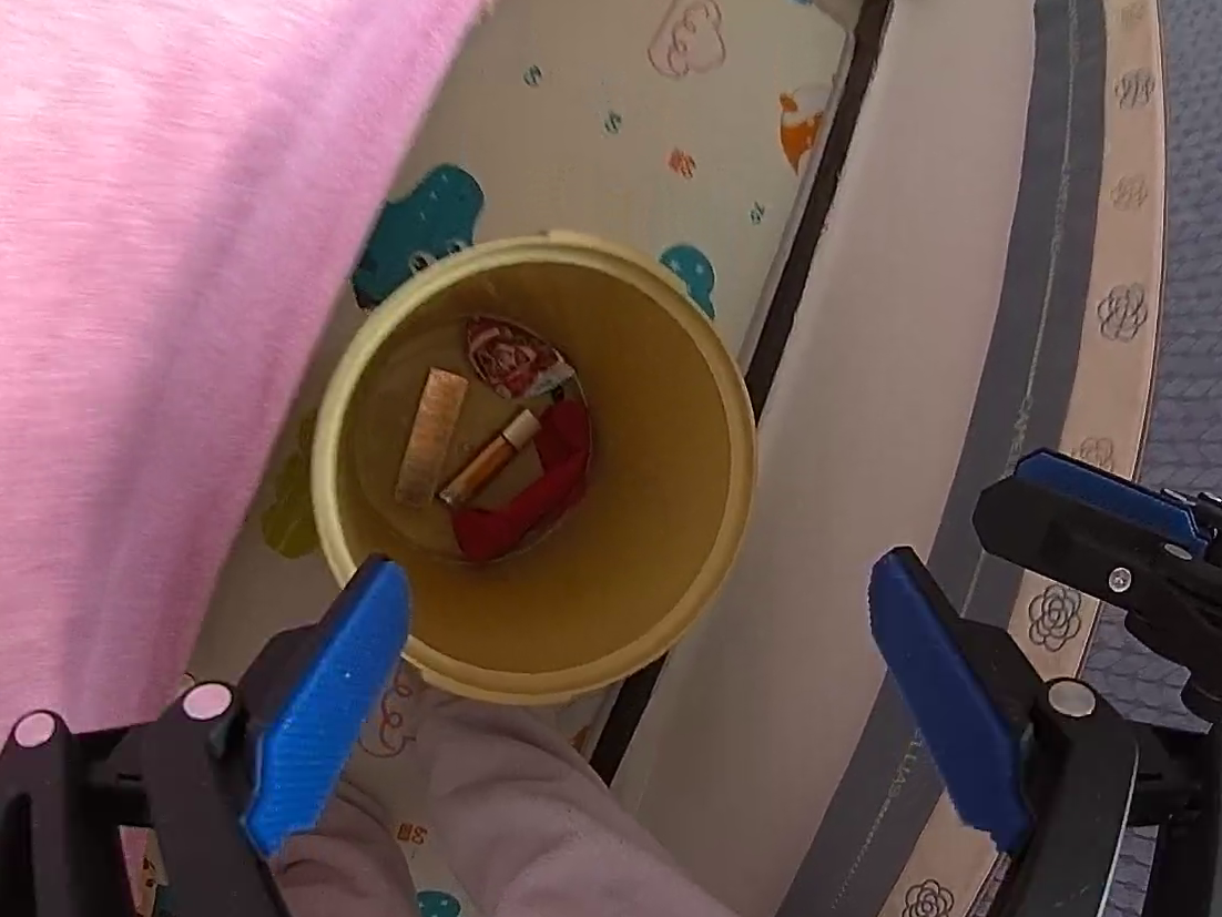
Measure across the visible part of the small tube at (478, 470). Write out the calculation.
Physical size: about 12.2 cm
Edges: (445, 505), (534, 415)
Apparent size = sqrt((534 - 445)^2 + (505 - 415)^2) = 127 px
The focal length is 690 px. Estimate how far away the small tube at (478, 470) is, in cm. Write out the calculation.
Depth = focal length * physical size / apparent size = 690 * 12.2 / 127 = 66.3 cm
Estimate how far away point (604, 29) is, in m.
0.72
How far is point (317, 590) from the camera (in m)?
0.60
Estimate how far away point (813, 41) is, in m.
0.85
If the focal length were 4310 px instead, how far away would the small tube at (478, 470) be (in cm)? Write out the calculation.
Depth = focal length * physical size / apparent size = 4310 * 12.2 / 127 = 414.0 cm
